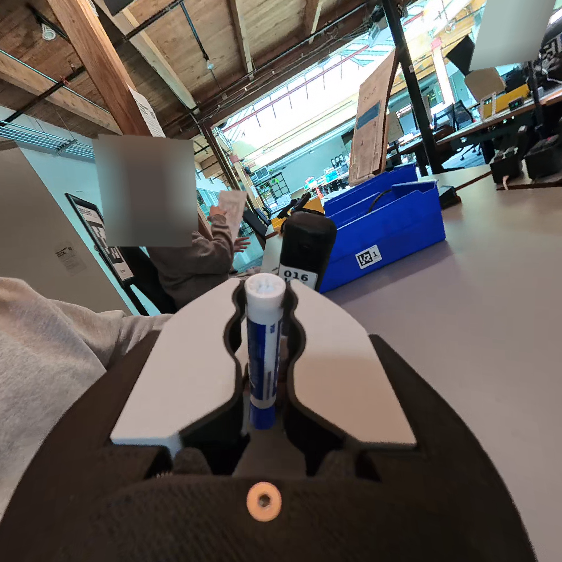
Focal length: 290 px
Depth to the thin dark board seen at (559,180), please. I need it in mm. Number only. 546
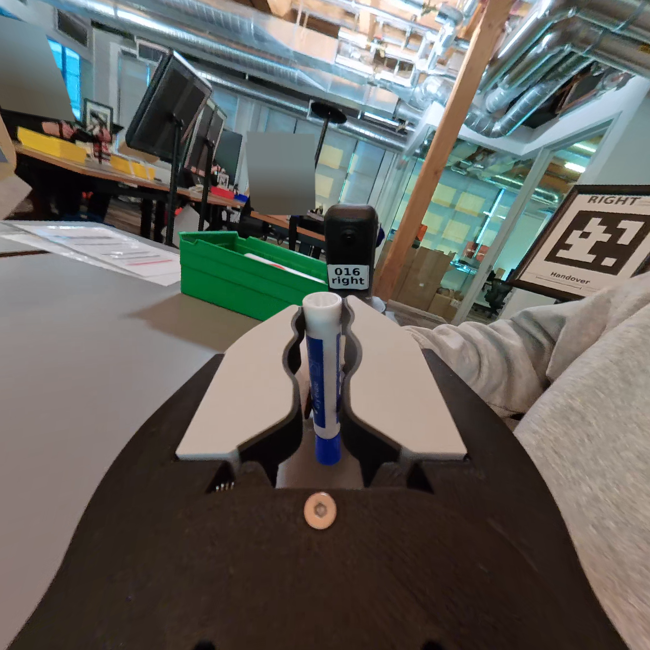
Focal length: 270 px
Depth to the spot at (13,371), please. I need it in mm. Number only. 230
